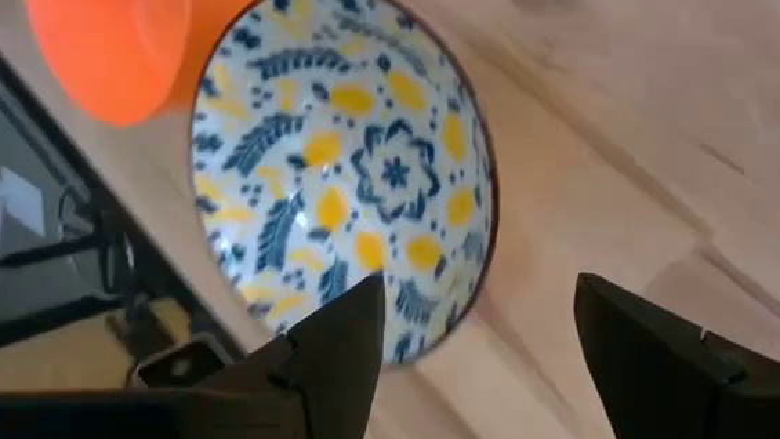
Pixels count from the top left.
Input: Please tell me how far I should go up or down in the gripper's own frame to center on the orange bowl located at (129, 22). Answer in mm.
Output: up 69 millimetres
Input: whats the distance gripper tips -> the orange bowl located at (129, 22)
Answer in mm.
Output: ~240 millimetres
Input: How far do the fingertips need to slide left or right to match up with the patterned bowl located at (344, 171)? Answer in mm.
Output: left 53 millimetres
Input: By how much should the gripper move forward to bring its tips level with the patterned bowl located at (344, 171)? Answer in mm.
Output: ~88 millimetres
